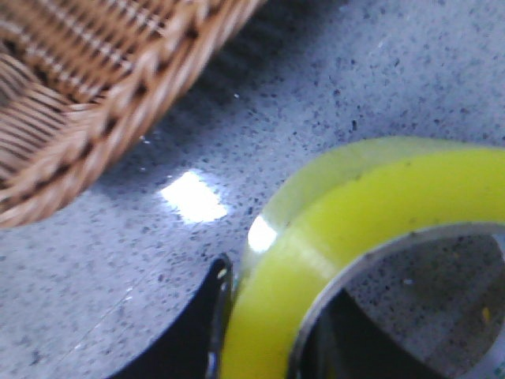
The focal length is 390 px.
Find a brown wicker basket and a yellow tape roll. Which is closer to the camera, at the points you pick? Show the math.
Brown wicker basket: at (93, 70), depth ≈ 16.9 cm
Yellow tape roll: at (374, 191), depth ≈ 7.8 cm
Comparison: 7.8 < 16.9
Answer: yellow tape roll
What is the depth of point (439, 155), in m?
0.077
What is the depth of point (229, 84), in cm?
18.0
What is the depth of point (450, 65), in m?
0.172
